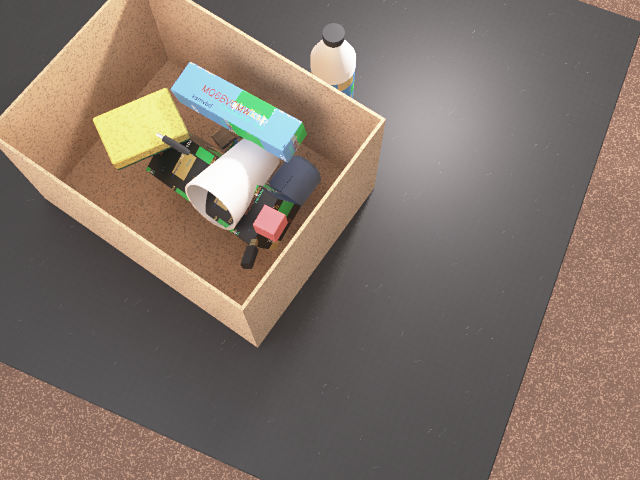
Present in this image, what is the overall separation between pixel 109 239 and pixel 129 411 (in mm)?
244

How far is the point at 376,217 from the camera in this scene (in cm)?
115.5

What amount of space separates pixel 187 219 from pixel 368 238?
0.893 feet

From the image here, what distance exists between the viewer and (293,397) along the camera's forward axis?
3.506 feet

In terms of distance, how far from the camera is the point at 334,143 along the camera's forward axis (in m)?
1.114

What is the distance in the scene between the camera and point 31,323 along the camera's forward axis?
1.104m

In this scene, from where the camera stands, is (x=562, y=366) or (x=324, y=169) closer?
(x=324, y=169)

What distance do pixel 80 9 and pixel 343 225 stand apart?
58.2cm

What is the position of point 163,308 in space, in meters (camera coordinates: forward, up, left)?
(1.110, -0.099, 0.226)

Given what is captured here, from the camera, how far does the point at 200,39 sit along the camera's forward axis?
1097 millimetres

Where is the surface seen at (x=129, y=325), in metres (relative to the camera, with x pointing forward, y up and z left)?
(1.102, -0.123, 0.273)

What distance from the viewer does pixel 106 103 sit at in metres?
1.155

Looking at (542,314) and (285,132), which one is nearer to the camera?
(285,132)

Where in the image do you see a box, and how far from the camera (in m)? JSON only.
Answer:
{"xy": [239, 111], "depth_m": 1.003}

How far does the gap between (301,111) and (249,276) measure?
0.250 m

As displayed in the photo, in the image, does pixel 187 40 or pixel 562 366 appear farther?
pixel 562 366

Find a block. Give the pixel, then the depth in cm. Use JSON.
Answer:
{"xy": [223, 137], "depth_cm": 113.3}

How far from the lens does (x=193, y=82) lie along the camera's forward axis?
102.4 centimetres

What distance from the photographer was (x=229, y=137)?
44.58 inches
